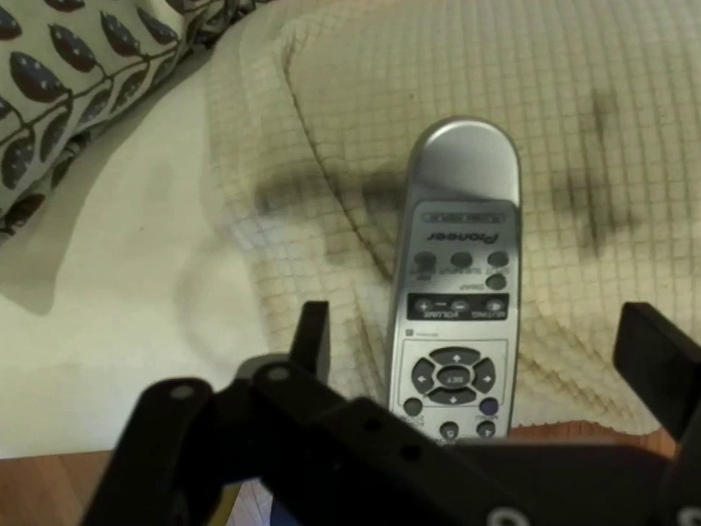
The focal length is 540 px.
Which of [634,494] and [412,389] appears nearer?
[634,494]

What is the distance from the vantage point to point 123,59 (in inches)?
8.45

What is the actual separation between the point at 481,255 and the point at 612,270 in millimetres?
58

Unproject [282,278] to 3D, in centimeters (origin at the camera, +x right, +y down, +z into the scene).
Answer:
(-2.6, 0.6, 20.6)

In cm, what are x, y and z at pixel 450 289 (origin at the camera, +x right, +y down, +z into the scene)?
(3.4, 0.9, 17.9)

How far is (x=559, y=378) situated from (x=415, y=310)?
77 millimetres

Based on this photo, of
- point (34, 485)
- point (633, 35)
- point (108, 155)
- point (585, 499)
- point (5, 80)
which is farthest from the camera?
point (34, 485)

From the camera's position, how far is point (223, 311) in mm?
219

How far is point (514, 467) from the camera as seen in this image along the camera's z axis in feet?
0.29

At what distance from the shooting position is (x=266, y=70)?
0.707 feet

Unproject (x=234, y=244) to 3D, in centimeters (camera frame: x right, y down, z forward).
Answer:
(-4.5, -0.7, 21.2)

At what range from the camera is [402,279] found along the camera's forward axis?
180mm

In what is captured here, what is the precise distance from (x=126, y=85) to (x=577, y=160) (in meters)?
0.18

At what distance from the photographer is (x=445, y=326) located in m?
0.18

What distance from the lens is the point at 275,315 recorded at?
0.695 feet

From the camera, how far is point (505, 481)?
0.275 ft

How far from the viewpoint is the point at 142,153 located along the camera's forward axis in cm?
22.7

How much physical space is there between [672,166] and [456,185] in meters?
0.09

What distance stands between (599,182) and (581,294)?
0.04m

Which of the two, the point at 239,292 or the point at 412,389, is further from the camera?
the point at 239,292

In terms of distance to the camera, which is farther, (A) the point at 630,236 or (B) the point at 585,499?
(A) the point at 630,236

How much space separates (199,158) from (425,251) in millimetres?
106

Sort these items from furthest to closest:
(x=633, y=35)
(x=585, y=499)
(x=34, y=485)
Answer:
(x=34, y=485) → (x=633, y=35) → (x=585, y=499)
